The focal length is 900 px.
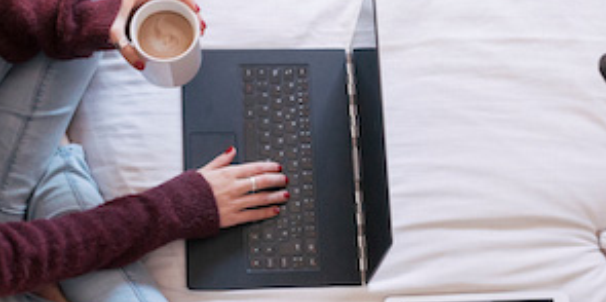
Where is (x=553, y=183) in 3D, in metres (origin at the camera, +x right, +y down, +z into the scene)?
(0.44, 0.06, 1.57)

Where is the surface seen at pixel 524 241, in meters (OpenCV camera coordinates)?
(0.38, 0.16, 1.54)

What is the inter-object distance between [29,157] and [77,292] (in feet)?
0.77

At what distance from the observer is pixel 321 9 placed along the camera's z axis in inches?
65.0

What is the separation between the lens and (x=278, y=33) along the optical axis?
1.64 metres

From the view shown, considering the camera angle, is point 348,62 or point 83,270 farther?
point 348,62

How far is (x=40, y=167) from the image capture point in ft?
4.89

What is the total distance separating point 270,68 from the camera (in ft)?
5.24

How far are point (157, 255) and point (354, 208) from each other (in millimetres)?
342

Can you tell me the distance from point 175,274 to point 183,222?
117mm

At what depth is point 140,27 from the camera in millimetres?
1381

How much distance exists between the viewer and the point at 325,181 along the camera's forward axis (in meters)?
1.54

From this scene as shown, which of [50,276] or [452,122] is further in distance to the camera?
[452,122]

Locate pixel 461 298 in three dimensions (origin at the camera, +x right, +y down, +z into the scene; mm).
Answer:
(264, 246, 1498)

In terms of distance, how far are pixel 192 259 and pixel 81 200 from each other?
208 mm

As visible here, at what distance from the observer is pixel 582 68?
1637 millimetres

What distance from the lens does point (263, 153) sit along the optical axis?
5.08ft

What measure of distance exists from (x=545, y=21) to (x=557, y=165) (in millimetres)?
281

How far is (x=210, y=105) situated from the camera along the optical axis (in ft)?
5.16

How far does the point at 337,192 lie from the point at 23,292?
533 millimetres

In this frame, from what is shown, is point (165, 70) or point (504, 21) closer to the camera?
point (165, 70)
